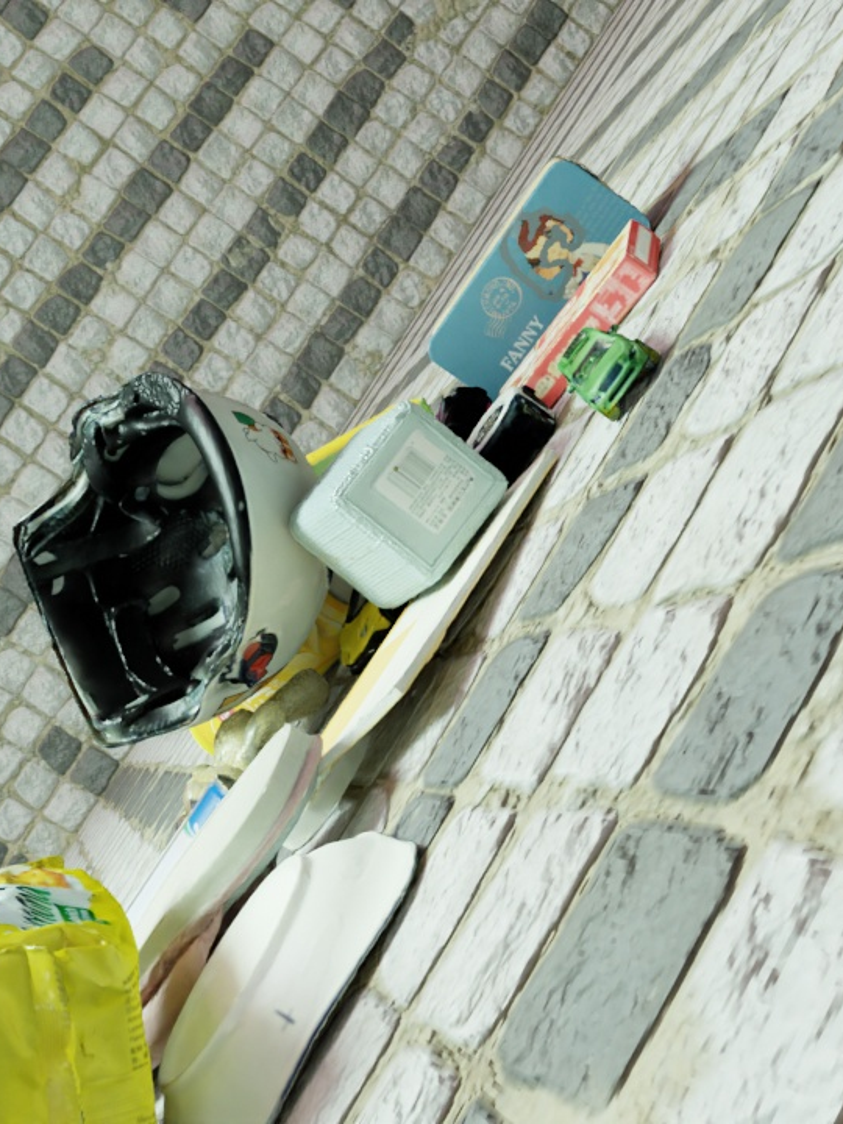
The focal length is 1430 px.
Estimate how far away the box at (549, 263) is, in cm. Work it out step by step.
Edges: (605, 183), (443, 369)
Actual size ≈ 17.6 cm
Apparent size = √((605 − 443)² + (369 − 183)²) = 247 px
Distance = focal length × actual size / apparent size = 1430 × 17.6 / 247 = 101.9 cm
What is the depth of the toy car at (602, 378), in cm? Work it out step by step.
Edges: (570, 341), (638, 389)
Actual size ≈ 4.4 cm
Apparent size = √((638 − 570)² + (389 − 341)²) = 83 px
Distance = focal length × actual size / apparent size = 1430 × 4.4 / 83 = 75.8 cm
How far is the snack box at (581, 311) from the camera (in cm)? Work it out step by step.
Edges: (655, 233), (534, 390)
Actual size ≈ 12.9 cm
Apparent size = √((655 − 534)² + (390 − 233)²) = 198 px
Distance = focal length × actual size / apparent size = 1430 × 12.9 / 198 = 93.2 cm
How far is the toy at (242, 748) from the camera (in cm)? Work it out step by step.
Edges: (184, 823), (333, 690)
Actual size ≈ 13.7 cm
Apparent size = √((333 − 184)² + (823 − 690)²) = 200 px
Distance = focal length × actual size / apparent size = 1430 × 13.7 / 200 = 98.0 cm
